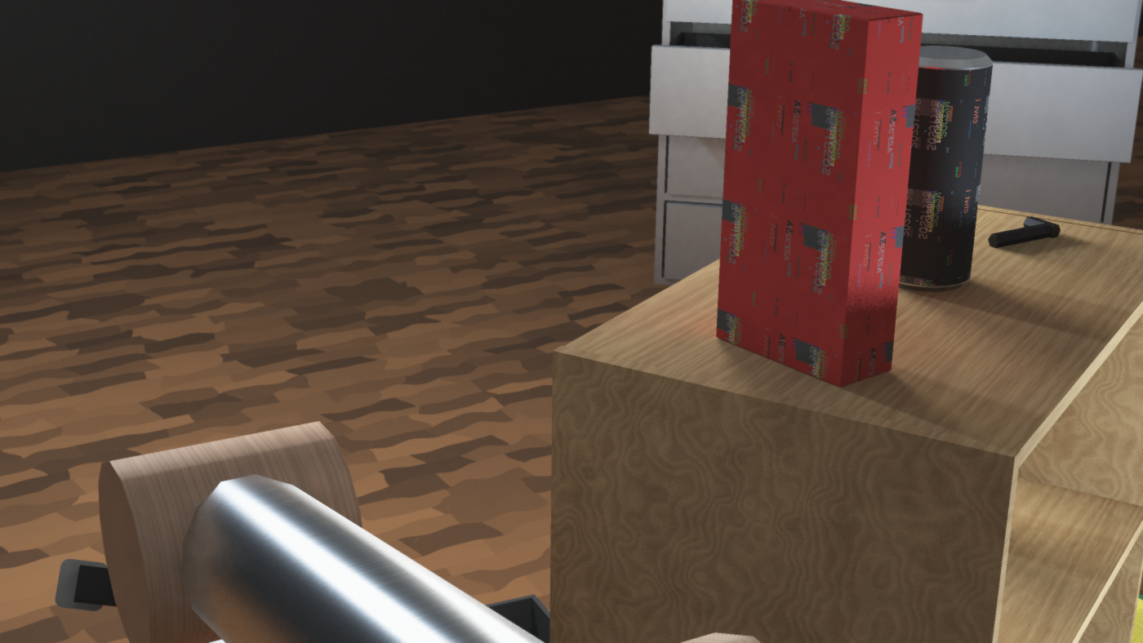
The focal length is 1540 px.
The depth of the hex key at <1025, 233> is 98.0 centimetres.
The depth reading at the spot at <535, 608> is 155.6 centimetres.
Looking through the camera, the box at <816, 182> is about 73.1 centimetres away.
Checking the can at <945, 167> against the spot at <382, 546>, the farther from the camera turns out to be the can at <945, 167>.
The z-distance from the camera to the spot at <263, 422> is 213.9 centimetres.
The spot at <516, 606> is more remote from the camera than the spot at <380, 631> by 98.2 centimetres.
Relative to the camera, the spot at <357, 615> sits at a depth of 59.4 centimetres.
